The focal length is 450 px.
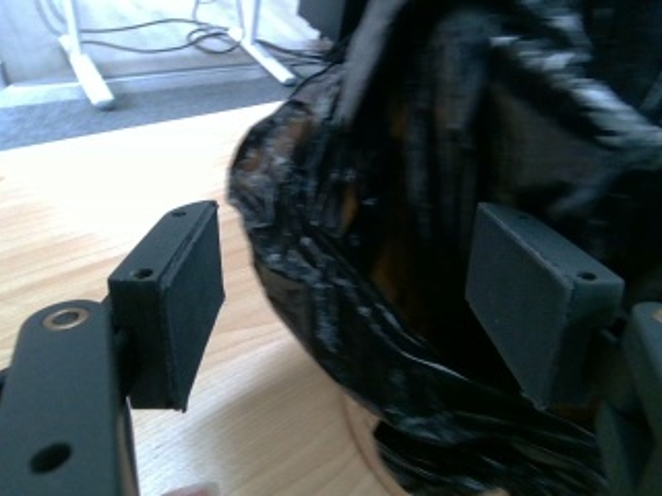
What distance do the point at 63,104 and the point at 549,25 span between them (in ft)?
5.530

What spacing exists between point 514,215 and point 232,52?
210.9 centimetres

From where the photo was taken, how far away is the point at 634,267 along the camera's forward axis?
3.70 inches

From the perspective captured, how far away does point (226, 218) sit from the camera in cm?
40.1

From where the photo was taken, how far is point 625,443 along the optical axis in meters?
0.067

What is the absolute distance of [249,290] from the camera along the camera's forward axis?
35.2cm

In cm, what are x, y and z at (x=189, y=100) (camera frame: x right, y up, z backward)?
(-52.3, 54.5, -163.7)

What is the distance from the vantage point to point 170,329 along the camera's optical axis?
0.253ft

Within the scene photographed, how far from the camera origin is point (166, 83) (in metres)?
1.679

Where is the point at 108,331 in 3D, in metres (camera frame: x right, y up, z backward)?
(-0.034, -0.013, -0.068)

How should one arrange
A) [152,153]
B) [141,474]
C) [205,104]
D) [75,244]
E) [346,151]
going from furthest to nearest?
[205,104], [152,153], [75,244], [141,474], [346,151]

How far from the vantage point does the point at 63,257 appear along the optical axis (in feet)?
1.092

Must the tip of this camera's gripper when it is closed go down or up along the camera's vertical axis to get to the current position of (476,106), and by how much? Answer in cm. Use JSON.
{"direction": "up", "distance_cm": 3.1}

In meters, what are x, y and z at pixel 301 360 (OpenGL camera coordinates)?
(-0.022, -0.081, -0.321)

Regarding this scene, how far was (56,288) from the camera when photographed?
313 mm

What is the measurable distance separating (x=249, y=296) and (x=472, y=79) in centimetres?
26.7

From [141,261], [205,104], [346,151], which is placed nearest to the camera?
[141,261]

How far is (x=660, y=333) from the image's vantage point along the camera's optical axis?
0.065 metres

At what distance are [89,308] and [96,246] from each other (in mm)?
309

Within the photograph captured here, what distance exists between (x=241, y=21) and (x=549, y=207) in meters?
2.245

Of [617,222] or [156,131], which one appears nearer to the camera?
[617,222]

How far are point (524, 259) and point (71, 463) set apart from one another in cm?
7.8

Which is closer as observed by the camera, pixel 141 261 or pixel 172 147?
pixel 141 261

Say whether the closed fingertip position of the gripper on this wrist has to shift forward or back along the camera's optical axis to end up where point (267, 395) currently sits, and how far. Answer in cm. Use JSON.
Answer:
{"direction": "forward", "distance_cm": 18.9}

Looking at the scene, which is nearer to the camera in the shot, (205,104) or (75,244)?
(75,244)

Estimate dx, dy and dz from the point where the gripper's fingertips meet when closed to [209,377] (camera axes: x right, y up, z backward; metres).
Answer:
(-0.083, -0.090, -0.188)

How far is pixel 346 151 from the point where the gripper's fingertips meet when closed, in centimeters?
4.0
